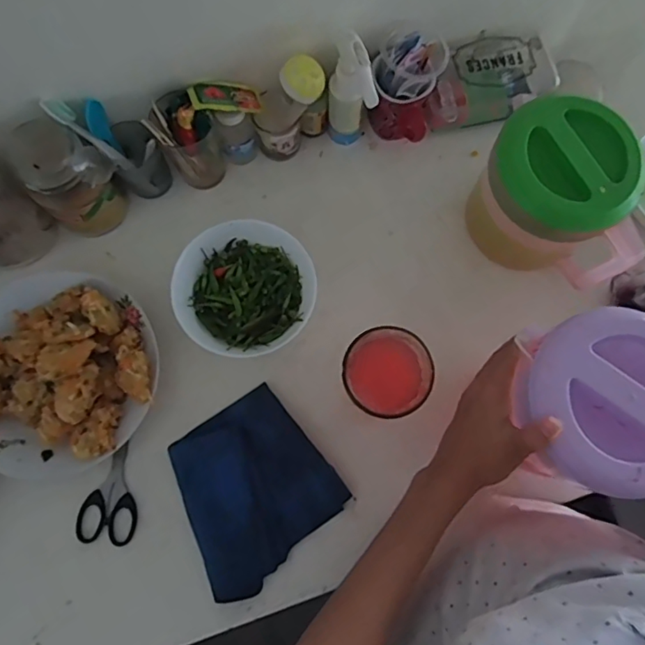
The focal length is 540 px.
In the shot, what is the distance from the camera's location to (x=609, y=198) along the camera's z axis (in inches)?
18.72

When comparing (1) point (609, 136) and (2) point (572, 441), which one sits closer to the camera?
(2) point (572, 441)

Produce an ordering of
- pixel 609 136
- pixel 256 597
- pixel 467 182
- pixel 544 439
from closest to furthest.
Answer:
1. pixel 544 439
2. pixel 609 136
3. pixel 256 597
4. pixel 467 182

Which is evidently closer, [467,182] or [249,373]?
[249,373]

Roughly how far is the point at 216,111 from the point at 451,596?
47.4cm

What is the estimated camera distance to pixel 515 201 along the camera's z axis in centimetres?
48.4

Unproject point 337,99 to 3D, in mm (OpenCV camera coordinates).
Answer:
(17, -236, 568)

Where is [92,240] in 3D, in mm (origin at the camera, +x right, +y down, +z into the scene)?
(-257, -93, 618)

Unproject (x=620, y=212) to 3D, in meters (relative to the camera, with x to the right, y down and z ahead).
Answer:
(0.273, -0.101, 0.484)

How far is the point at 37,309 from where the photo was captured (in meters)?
0.573

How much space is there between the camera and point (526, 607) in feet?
1.043

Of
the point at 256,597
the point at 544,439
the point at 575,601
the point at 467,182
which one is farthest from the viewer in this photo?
the point at 467,182

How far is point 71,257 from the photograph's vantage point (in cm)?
61.0

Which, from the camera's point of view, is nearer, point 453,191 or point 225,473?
point 225,473

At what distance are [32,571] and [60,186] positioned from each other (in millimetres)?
374

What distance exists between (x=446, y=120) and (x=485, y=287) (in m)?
0.203

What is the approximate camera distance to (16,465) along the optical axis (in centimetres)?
54.3

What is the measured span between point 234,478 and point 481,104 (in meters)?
0.498

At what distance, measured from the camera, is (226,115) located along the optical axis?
554mm

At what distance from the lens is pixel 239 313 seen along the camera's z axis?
570 mm

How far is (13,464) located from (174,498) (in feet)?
0.518

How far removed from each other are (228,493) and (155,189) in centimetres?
33.5

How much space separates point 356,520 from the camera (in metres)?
0.550
